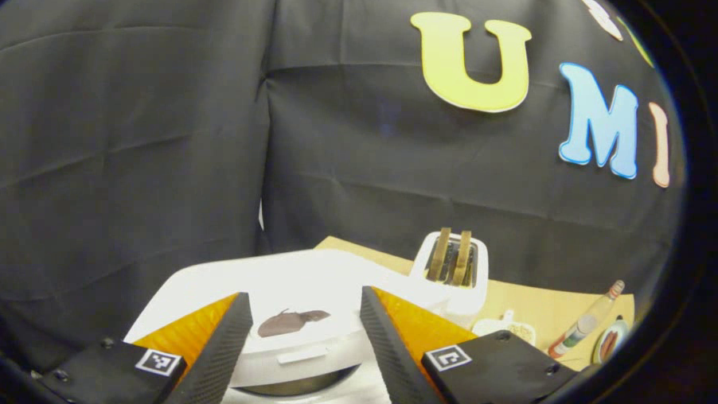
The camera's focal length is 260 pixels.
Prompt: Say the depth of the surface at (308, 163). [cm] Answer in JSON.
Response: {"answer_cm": 70.9}

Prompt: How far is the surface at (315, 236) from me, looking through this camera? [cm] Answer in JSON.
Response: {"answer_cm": 78.4}

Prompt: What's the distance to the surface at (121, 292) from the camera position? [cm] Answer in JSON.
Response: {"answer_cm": 38.3}

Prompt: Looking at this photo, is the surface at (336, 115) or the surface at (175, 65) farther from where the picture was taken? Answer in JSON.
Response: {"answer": "surface at (336, 115)"}

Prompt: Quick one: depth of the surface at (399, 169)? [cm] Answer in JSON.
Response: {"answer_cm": 61.7}

